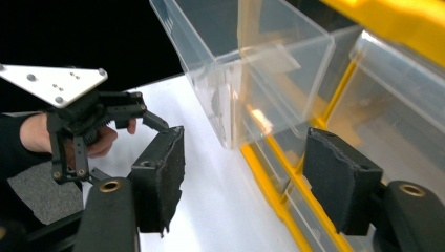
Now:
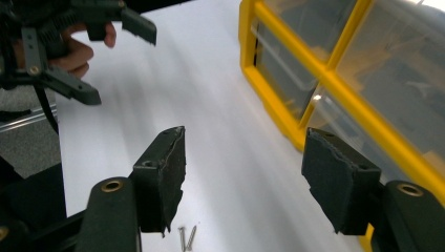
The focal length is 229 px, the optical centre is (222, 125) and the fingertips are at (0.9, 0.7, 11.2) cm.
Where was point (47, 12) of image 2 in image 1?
[91, 122]
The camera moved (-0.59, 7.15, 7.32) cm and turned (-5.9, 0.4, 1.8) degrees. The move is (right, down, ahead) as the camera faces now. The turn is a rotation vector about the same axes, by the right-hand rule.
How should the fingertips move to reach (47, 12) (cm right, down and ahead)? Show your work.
Same point in image 1: (91, 122)
Lens distortion: small
With the camera's turn undone = (91, 122) rotated by (5.9, -0.4, -1.8) degrees = (88, 102)
Parallax in y = 102 - 12 = 90 px
Pixels from centre = 102 - 125 = -23 px
Depth = (focal length * move down - pixels from centre * move ahead) / parallax = (229 * 7.15 - (-23) * 7.32) / 90 = (1637.35 - (-168.36)) / 90 = 1805.71 / 90 = 20.1 cm
Right of the camera ~ -15.5 cm
Down from the camera ~ -10.1 cm
Offset = (right, down, depth) - fingertips = (-15.5, -10.1, 20.1) - (0.9, 0.7, 11.2) = (-16.4, -10.8, 8.9) cm
Would the fingertips close on that exact spot? no
